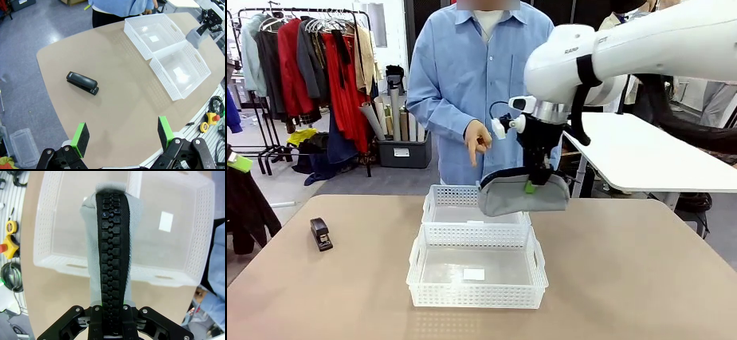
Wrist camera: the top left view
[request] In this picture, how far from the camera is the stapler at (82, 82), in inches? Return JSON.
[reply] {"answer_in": 16}
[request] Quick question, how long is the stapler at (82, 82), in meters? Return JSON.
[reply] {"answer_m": 0.12}
